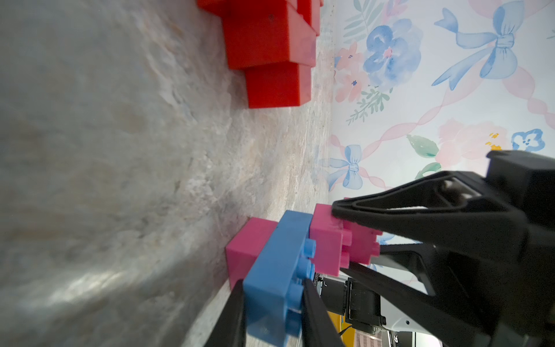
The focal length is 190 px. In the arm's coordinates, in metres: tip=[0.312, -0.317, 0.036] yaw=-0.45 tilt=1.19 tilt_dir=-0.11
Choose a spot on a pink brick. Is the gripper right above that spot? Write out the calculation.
Pink brick: pixel (246, 249)
Spot straight below the gripper: (236, 275)
Error right in the picture ≈ 0.001 m
Error up in the picture ≈ 0.015 m
Picture right, in the arm's axes = (cos(yaw), sin(yaw)) = (cos(-0.45), sin(-0.45)) = (0.900, -0.435)
Picture up, in the arm's axes = (-sin(yaw), cos(yaw)) = (0.435, 0.900)
Move = error right * picture right + error up * picture up = 0.001 * (0.900, -0.435) + 0.015 * (0.435, 0.900) = (0.007, 0.013) m
Target = tip + move = (0.312, -0.317) + (0.007, 0.013) = (0.319, -0.304) m
Distance to move = sqrt(0.007^2 + 0.013^2) = 0.015 m
Lined up (within 0.02 m)? 0.015 < 0.02, so yes
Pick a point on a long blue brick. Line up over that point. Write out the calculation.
Long blue brick: pixel (279, 270)
Spot straight below the gripper: (236, 275)
Error right in the picture ≈ -0.007 m (as if seen from straight overhead; perspective puts the point's pixel right of the landing spot)
Error up in the picture ≈ 0.014 m
Picture right, in the arm's axes = (cos(yaw), sin(yaw)) = (cos(-0.45), sin(-0.45)) = (0.900, -0.435)
Picture up, in the arm's axes = (-sin(yaw), cos(yaw)) = (0.435, 0.900)
Move = error right * picture right + error up * picture up = -0.007 * (0.900, -0.435) + 0.014 * (0.435, 0.900) = (0.000, 0.016) m
Target = tip + move = (0.312, -0.317) + (0.000, 0.016) = (0.312, -0.301) m
Distance to move = sqrt(0.000^2 + 0.016^2) = 0.016 m
Lined up before the move (within 0.02 m)? 0.016 < 0.02, so yes
